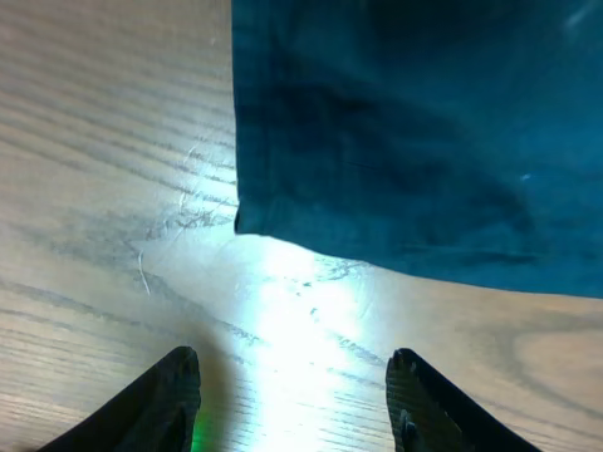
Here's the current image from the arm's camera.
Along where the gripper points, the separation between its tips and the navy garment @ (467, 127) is 3.8 inches.
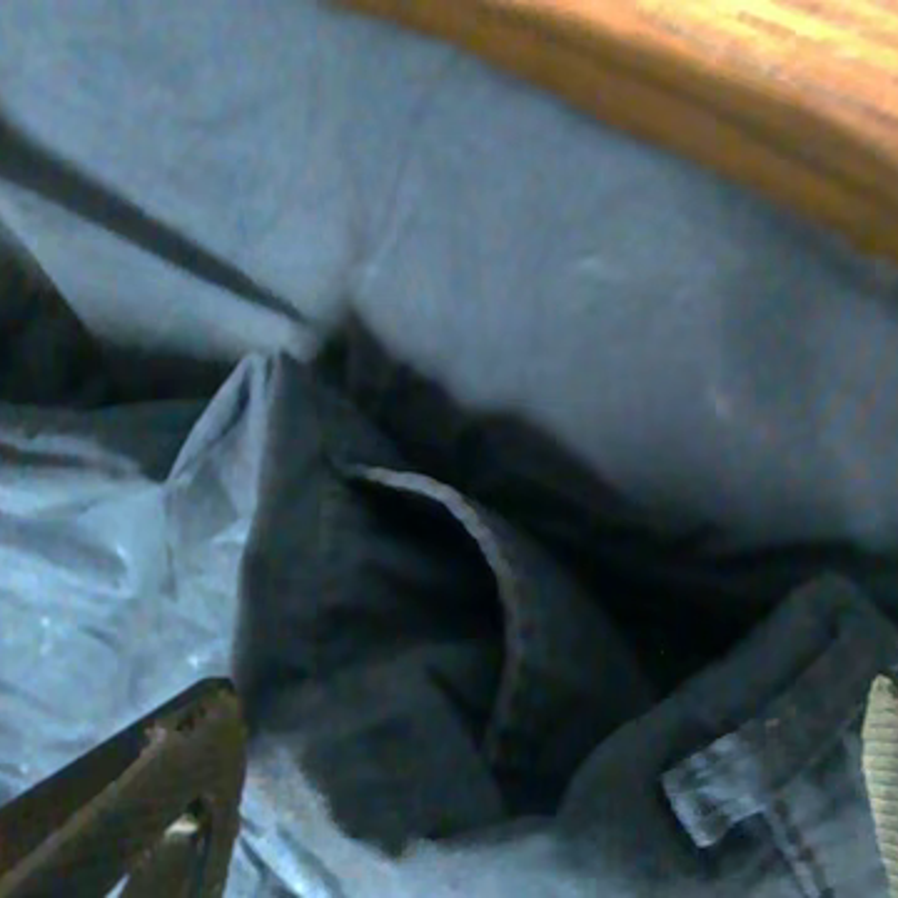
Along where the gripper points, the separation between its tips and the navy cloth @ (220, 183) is 7.1 inches.
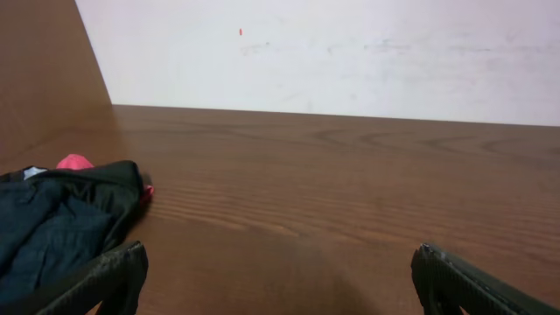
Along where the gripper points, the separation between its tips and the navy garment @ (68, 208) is 7.6 inches.
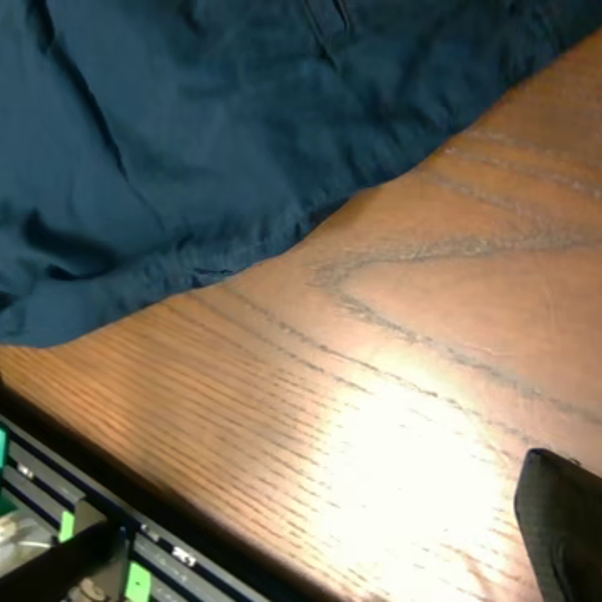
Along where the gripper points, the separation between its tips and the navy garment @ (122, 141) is 8.8 inches.
